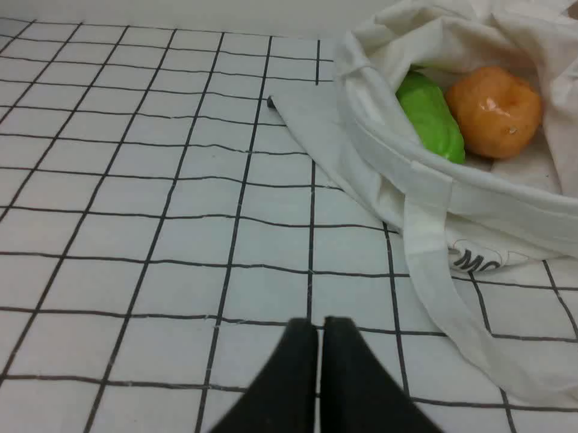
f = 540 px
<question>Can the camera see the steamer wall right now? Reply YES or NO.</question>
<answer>NO</answer>
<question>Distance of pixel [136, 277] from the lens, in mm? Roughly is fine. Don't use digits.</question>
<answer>three hundred thirteen millimetres</answer>
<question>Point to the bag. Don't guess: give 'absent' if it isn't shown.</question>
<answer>[500, 205]</answer>
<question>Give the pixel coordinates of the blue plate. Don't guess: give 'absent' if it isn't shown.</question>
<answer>absent</answer>
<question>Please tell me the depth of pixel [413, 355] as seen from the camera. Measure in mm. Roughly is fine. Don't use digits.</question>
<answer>two hundred eighty-one millimetres</answer>
